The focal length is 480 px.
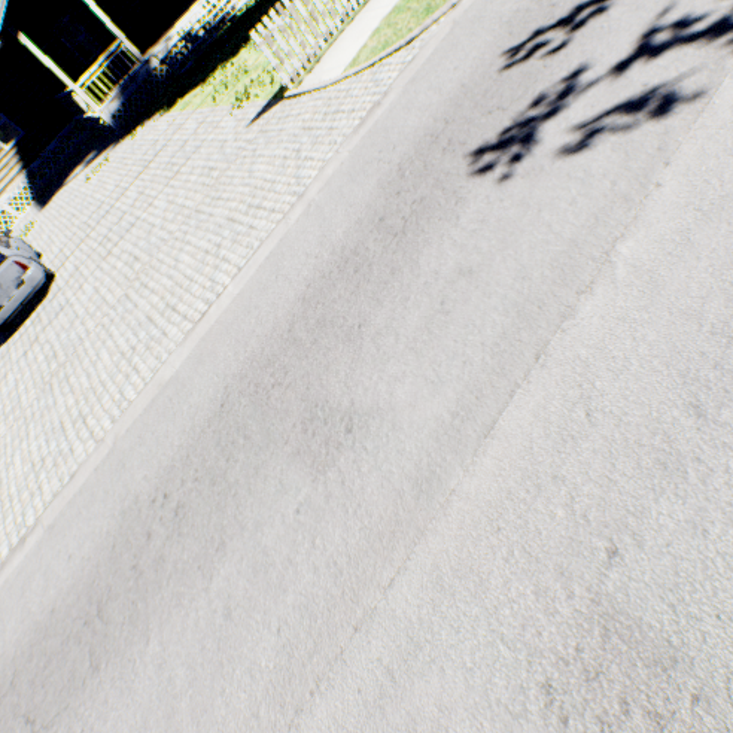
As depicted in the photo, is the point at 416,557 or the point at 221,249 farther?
the point at 221,249

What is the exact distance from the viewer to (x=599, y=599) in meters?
2.77

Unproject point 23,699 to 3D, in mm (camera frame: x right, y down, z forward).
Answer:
(-3450, 3324, 4837)

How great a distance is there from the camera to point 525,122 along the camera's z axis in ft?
16.8

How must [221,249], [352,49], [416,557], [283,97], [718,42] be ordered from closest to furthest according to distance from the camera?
1. [416,557]
2. [718,42]
3. [221,249]
4. [352,49]
5. [283,97]

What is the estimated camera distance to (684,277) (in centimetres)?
339

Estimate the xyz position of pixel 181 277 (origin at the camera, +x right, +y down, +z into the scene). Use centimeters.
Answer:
(-311, -149, 778)

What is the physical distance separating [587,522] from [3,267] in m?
13.2

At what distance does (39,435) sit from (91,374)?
1.26m

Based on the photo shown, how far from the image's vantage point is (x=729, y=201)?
349cm

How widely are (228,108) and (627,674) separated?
43.1ft

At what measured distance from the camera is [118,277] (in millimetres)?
9665

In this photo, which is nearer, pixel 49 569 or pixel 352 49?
pixel 49 569

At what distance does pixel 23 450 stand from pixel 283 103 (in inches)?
320

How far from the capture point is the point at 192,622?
419 cm

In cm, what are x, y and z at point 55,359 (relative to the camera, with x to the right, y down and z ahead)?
(-615, -15, 921)

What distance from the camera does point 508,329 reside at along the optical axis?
3948 mm

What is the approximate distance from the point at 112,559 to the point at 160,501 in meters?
0.78

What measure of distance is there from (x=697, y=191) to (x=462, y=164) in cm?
242

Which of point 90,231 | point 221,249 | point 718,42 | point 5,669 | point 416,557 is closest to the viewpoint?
point 416,557

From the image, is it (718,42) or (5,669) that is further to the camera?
(5,669)

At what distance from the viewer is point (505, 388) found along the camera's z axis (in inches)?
146

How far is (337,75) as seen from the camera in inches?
336
